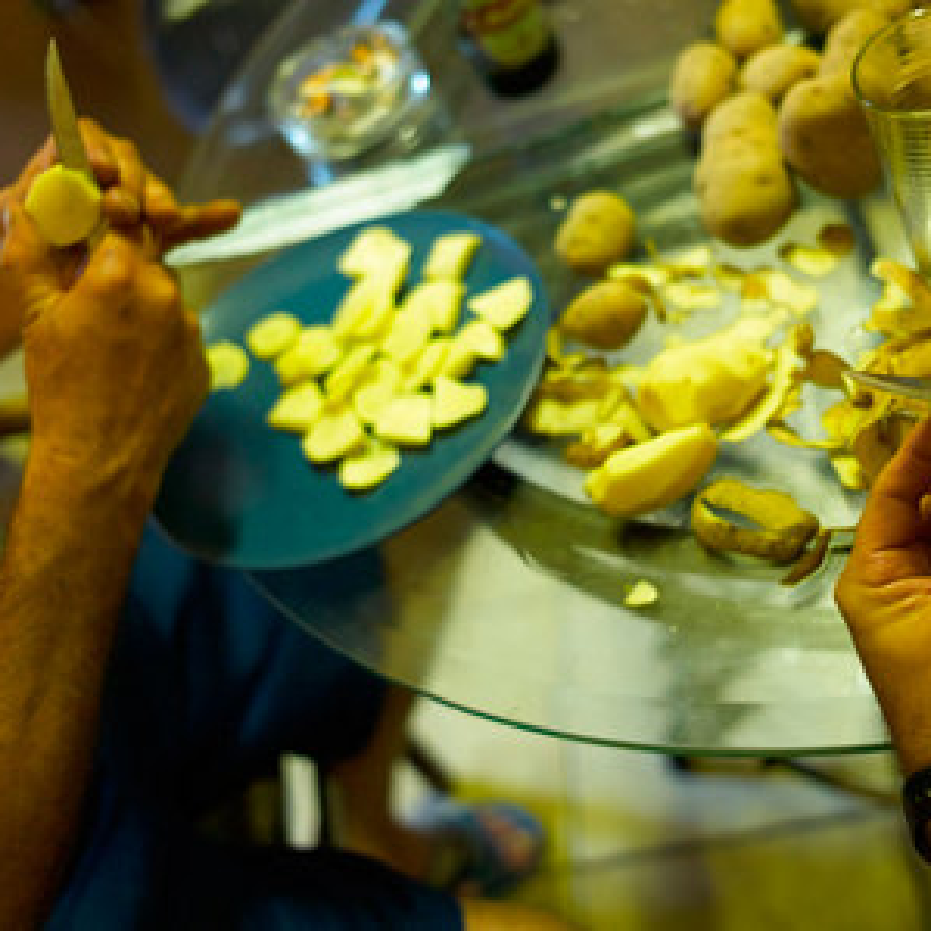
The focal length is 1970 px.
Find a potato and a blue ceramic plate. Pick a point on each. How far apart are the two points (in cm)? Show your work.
Potato: at (742, 172), depth ≈ 107.1 cm
Blue ceramic plate: at (269, 465), depth ≈ 107.3 cm
Difference across the image ≈ 30.3 cm
Depth difference = 107.3 − 107.1 = 0.2 cm
Distance = √(difference across the image² + depth difference²) = √(30.3² + 0.2²) = 30.3 cm
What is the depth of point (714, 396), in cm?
100.0
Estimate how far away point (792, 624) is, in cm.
92.5
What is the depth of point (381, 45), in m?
1.29
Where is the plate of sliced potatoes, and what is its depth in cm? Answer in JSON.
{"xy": [353, 387], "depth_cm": 109.0}
